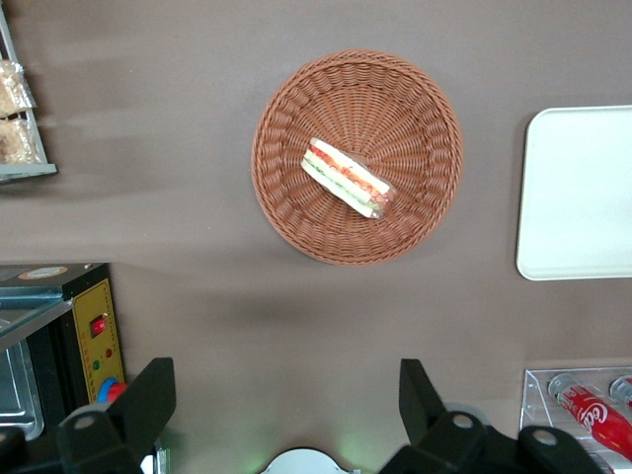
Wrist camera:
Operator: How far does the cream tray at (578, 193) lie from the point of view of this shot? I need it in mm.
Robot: 590
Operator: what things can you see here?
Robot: there's a wicker basket, a wrapped sandwich, a pale tray, red bottles in a clear container, a black and yellow appliance, some packaged items on a rack and black gripper fingers.
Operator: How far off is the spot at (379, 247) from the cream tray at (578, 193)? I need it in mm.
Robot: 323
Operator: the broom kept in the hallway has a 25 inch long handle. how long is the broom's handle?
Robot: the broom's handle is 25 inches long.
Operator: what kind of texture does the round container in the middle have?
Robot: woven wicker
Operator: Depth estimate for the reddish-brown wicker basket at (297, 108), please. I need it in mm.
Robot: 546
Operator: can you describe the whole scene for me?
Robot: it's a view down onto a grey-brown surface with a round wicker basket holding a wrapped sandwich near the middle. a pale tray sits on the right, red bottles are in a clear container at the lower right, and a black appliance with a yellow panel is at the lower left. dark gripper fingers poke in along the bottom edge.
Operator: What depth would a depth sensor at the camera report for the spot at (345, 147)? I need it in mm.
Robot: 555
